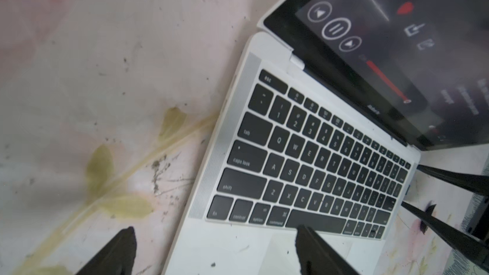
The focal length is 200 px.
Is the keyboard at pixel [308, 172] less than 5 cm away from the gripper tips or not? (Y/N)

N.

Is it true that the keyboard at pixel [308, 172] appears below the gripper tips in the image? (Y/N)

N.

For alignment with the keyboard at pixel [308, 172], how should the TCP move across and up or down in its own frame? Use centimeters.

Move 7.9 cm right and 2.1 cm down.

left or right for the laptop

The laptop? right.

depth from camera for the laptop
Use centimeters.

15.3 cm or so.

